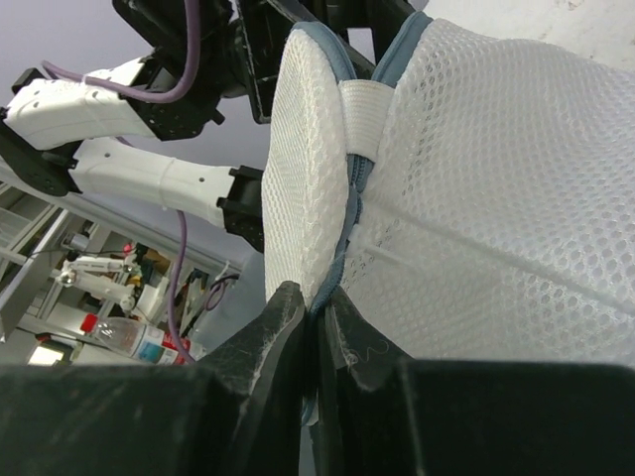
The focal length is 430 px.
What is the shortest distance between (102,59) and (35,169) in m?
0.306

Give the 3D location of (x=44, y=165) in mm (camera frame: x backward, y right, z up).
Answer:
(-496, -317, 85)

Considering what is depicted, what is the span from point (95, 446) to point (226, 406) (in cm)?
1.6

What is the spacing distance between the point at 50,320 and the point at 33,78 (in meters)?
2.162

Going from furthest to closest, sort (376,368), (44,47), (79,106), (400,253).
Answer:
(44,47), (79,106), (400,253), (376,368)

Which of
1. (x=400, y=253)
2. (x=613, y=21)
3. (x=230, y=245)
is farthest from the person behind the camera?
(x=230, y=245)

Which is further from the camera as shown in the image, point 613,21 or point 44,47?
point 44,47

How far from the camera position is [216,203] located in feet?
1.690

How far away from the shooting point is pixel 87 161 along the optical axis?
0.515 metres

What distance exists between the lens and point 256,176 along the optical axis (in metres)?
0.529

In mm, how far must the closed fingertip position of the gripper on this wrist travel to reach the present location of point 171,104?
280

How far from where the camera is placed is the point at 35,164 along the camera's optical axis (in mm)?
491

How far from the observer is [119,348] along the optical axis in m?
0.798

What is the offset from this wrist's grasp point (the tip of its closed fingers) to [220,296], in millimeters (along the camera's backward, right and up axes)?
(-788, -208, -108)

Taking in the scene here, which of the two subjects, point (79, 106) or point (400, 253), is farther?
point (79, 106)

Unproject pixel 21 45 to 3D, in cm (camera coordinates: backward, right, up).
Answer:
(-68.5, -47.6, 31.0)

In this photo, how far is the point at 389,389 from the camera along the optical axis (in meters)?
0.040

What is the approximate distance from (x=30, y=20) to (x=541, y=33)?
2.402 feet

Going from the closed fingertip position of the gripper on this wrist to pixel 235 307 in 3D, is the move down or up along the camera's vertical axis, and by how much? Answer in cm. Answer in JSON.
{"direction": "down", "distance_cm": 11.5}

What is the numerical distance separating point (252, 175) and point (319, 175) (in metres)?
0.419

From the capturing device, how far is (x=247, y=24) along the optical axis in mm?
239

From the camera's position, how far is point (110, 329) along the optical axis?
0.783 metres

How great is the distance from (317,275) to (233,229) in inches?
16.76

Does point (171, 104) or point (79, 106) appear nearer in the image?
point (171, 104)

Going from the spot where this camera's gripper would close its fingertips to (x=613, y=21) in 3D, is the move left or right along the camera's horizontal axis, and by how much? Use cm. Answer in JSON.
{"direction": "right", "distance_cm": 23.5}

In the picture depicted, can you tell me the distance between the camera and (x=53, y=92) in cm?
43.8

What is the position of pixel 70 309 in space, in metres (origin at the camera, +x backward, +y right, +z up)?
(-2.312, -1.330, -0.388)
